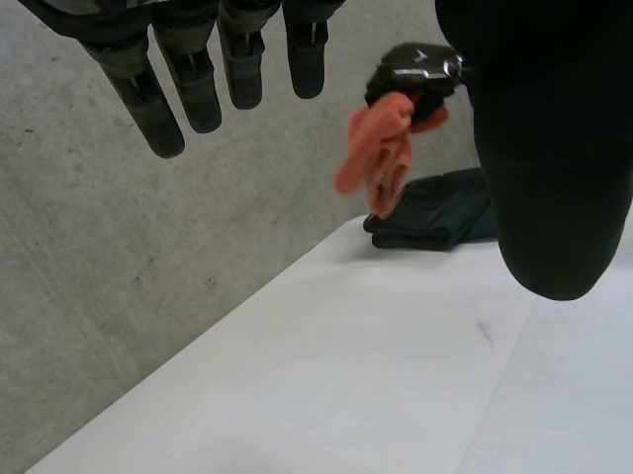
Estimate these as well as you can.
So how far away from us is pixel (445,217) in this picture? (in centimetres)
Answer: 61.4 centimetres.
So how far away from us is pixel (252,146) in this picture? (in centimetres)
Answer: 84.1 centimetres.
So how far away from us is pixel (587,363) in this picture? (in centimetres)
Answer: 32.8 centimetres.
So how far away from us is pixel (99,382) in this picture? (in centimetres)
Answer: 61.1 centimetres.
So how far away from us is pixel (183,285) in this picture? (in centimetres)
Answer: 71.6 centimetres.
